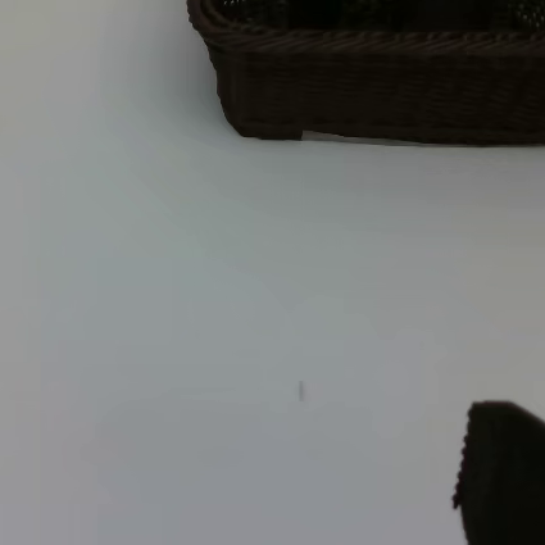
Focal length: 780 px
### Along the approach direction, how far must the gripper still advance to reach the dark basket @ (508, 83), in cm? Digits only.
37.8

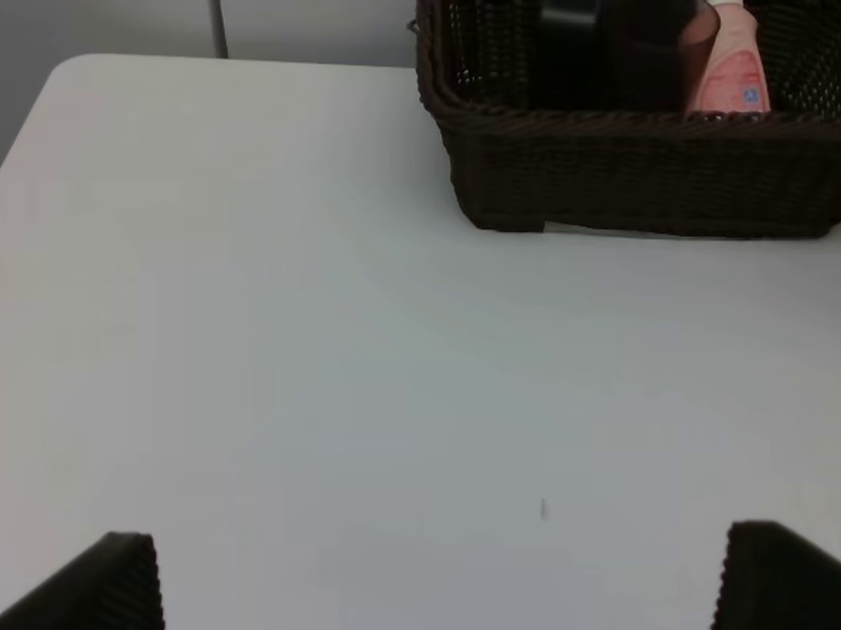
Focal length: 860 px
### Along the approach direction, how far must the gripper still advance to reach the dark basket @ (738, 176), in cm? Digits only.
38.1

